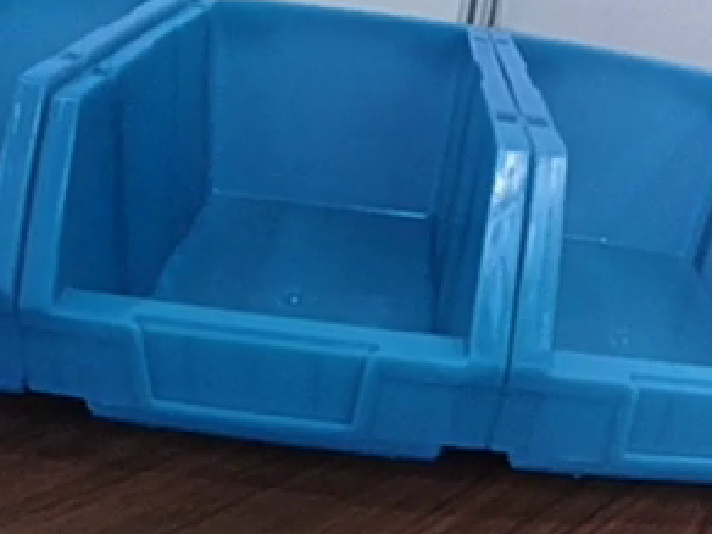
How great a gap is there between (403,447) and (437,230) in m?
0.170

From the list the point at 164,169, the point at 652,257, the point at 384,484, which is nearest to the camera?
the point at 384,484

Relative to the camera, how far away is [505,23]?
0.773m

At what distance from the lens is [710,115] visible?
1.365 ft

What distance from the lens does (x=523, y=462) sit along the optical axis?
26.0 centimetres

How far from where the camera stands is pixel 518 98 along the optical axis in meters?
0.293

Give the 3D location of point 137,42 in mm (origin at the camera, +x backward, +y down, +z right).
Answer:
(-314, -89, -88)

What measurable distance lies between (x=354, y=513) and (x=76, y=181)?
13.8 cm

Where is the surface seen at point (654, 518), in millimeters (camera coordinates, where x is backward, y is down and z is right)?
(-262, 88, 103)

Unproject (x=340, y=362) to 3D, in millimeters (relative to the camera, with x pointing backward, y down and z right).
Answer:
(-244, 28, -5)

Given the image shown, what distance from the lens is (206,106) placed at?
41.9 centimetres

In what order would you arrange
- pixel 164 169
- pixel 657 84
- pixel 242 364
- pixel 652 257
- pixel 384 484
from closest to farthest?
pixel 242 364, pixel 384 484, pixel 164 169, pixel 657 84, pixel 652 257

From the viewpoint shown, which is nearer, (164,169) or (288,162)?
(164,169)

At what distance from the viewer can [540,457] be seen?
256mm

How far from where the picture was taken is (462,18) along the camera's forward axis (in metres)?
0.773

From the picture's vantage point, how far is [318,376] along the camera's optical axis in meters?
0.247

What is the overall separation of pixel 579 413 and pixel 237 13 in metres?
0.281

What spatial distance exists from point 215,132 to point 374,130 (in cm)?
8.7

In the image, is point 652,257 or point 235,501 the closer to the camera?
point 235,501

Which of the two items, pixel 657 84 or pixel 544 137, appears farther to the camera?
pixel 657 84

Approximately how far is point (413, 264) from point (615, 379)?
179 mm

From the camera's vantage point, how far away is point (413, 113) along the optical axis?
1.425ft

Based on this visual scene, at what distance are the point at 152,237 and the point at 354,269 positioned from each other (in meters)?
0.102
